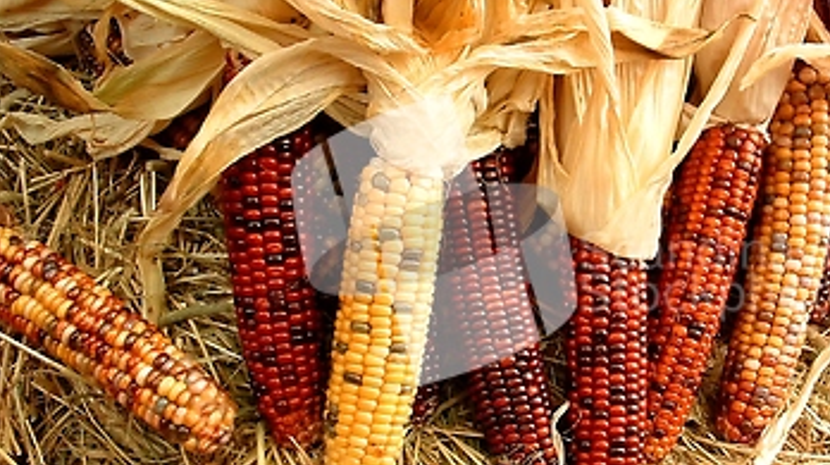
Q: Depth to the pale husk leaf at [239, 134], please. Report lengths in inches. Answer in JSON.
A: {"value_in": 23.6}
Q: Determine whether the corn cob at [502, 330] is positioned at a distance of less than 11 inches from the camera. Answer in JSON.
A: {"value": false}
Q: Where along the depth axis is the multicolored corn cob at [783, 256], counting from the camera? Report lengths in inches. Answer in JSON.
A: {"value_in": 28.6}
Q: i need the depth for the spot at [182, 41]
Report lengths in inches. Answer in JSON.
A: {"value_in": 24.6}
Q: Work out how far the spot at [44, 139] is from the camera's viewpoint. Report lengths in inches. Answer in JSON.
A: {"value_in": 25.6}
Q: How far from the camera would you say the spot at [745, 306] is? Report lengths in inches. Answer in JSON.
A: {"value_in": 28.9}
Q: Please give distance of the spot at [621, 339] from the pale husk leaf at [239, 134]. Report lengths in inches. Answer in JSON.
A: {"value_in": 7.7}
Q: Depth estimate for the spot at [621, 339], please. Report lengths in inches. Answer in JSON.
A: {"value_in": 26.4}
